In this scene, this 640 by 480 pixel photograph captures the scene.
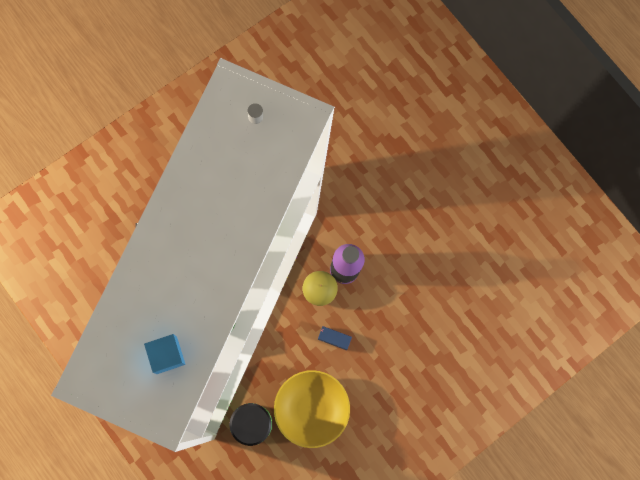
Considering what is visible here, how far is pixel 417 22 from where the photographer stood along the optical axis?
1770 mm

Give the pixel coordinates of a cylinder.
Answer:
(255, 113)

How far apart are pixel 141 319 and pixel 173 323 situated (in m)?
0.040

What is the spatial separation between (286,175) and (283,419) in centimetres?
64.7

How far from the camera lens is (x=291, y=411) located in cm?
158.7

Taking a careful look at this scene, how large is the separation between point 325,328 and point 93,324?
0.647 metres

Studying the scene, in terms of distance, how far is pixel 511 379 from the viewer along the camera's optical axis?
5.322 ft

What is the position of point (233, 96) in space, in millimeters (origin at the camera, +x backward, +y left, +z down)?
(-1098, 113, -188)

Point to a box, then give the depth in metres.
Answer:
(334,338), 1.601 metres

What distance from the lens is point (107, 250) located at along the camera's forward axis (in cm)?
164.0

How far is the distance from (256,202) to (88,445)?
1.506 m

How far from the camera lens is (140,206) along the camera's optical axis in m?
1.661

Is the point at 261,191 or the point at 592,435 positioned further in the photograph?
the point at 592,435

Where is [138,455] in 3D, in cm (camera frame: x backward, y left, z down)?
(-156.2, 33.9, 40.2)

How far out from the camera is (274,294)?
162.5cm

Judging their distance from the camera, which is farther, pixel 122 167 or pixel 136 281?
pixel 122 167

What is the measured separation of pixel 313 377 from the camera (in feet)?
5.204

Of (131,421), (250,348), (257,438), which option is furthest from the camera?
(250,348)

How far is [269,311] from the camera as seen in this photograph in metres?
1.618
